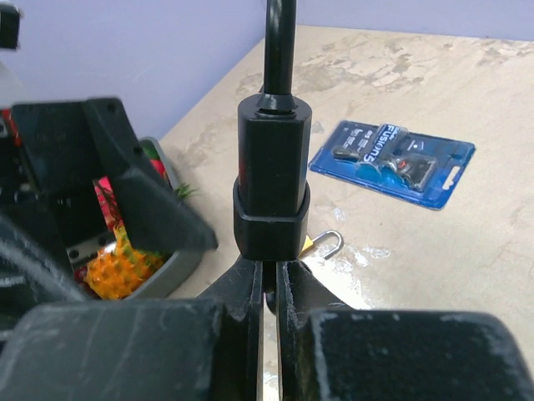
If you cut out the padlock and the blue blister pack and pasted them in a row reversing their left-to-right order, which would be leftmost, the padlock or the blue blister pack?
A. the padlock
B. the blue blister pack
=> B
After rotating the image 180 degrees, is the blue blister pack on the right or left of the padlock?
A. left
B. right
=> A
If this image were a map with north pointing down, which of the padlock or the blue blister pack would lie further north?
A. the blue blister pack
B. the padlock
=> B
